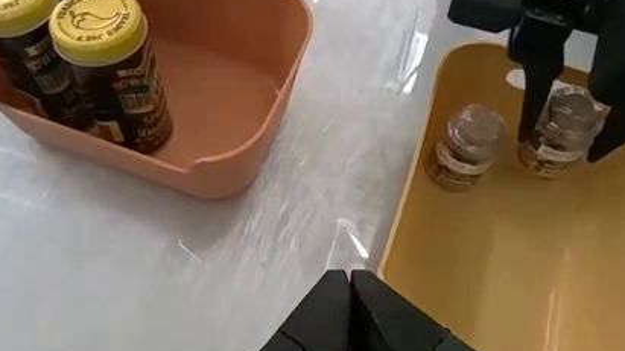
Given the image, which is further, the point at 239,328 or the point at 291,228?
the point at 291,228

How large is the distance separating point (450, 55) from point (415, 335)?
277 millimetres

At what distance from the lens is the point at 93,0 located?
0.273 m

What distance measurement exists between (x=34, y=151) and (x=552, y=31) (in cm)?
33.7

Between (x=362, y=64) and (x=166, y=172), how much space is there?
19.8 cm

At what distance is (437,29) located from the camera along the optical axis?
17.51 inches

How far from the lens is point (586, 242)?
1.089 ft

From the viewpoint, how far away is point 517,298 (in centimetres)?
32.2

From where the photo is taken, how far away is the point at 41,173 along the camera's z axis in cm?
34.0

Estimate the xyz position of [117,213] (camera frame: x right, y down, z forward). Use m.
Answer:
(-0.132, 0.026, 0.331)

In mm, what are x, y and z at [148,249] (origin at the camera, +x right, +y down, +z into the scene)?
(-108, 49, 320)

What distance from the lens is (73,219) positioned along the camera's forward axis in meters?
0.325

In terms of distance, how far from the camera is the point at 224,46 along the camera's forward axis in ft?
1.271

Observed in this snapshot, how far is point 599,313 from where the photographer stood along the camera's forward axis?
0.289 meters

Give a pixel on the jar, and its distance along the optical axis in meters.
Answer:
(566,129), 0.305 meters

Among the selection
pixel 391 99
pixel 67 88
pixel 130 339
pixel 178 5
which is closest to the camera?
pixel 130 339

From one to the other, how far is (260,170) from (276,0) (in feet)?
0.382

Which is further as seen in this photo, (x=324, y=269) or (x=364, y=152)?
(x=364, y=152)
